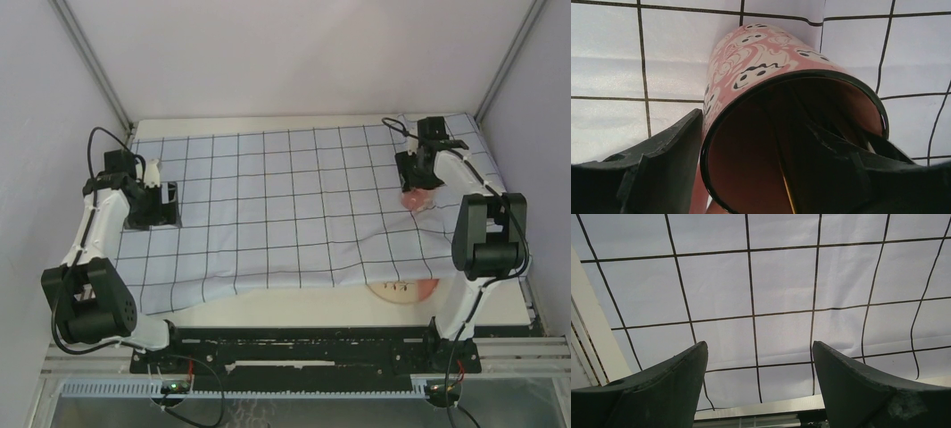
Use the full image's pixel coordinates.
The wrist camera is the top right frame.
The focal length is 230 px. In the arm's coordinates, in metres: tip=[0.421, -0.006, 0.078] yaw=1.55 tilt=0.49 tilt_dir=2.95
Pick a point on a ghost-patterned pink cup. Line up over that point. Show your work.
Ghost-patterned pink cup: at (749, 66)
Going straight down, the gripper lands at: (739, 76)
Error right in the image ≈ 0.001 m
Error up in the image ≈ 0.038 m
Image right, in the arm's axes = (cos(yaw), sin(yaw)) = (cos(1.55), sin(1.55)) = (0.021, 1.000)
Image up, in the arm's axes = (-sin(yaw), cos(yaw)) = (-1.000, 0.021)
Move = error right × image right + error up × image up = 0.001 × (0.021, 1.000) + 0.038 × (-1.000, 0.021) = (-0.038, 0.002) m
Goal = tip + move = (0.421, -0.006) + (-0.038, 0.002) = (0.383, -0.004) m
Distance to move = √((-0.038)² + 0.002²) = 0.038 m
Lined up to begin with (within 0.02 m)? 0.038 ≥ 0.02, so no
